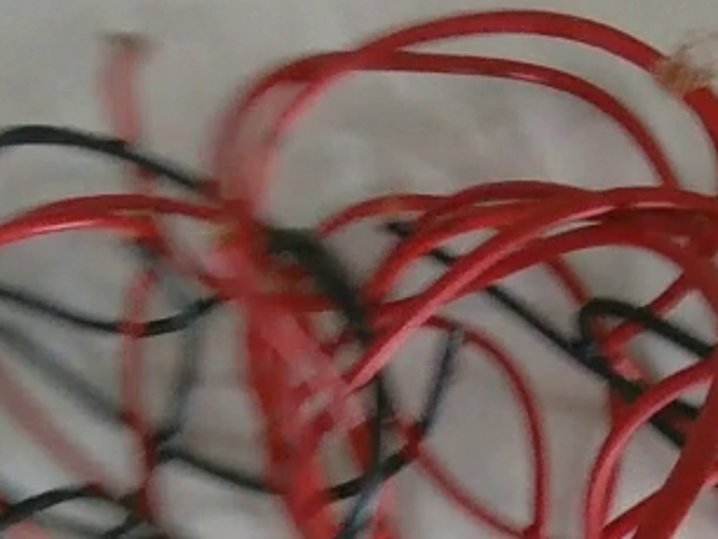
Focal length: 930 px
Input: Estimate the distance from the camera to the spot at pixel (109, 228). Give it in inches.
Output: 7.6 inches
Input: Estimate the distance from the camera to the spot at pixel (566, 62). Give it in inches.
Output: 6.6 inches
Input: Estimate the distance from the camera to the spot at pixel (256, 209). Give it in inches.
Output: 7.5 inches
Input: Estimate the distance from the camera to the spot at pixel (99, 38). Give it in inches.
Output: 8.0 inches
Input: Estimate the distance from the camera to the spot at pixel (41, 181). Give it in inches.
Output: 8.4 inches
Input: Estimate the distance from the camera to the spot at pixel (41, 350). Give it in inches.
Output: 8.6 inches
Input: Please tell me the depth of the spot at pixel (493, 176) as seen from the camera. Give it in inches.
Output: 6.9 inches
